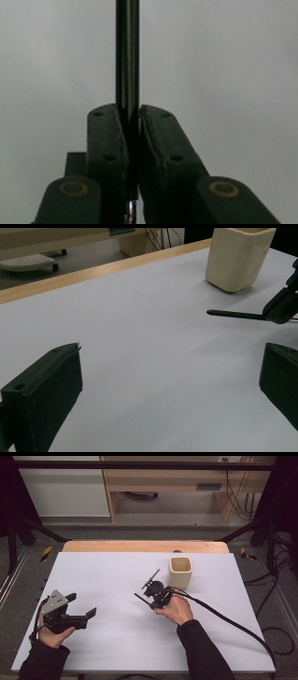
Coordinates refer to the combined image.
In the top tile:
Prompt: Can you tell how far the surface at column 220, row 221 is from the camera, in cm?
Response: Approximately 6.3 centimetres

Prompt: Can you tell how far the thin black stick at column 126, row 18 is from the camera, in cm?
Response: Approximately 8.8 centimetres

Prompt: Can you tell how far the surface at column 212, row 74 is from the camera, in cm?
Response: Approximately 15.9 centimetres

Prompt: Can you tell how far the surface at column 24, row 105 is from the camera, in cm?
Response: Approximately 14.6 centimetres

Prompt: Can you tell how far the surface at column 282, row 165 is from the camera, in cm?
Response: Approximately 16.0 centimetres

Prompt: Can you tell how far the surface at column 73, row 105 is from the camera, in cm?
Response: Approximately 14.9 centimetres

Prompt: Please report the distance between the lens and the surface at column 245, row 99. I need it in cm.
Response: Approximately 16.0 centimetres

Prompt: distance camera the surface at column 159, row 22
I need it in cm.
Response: Approximately 15.8 centimetres

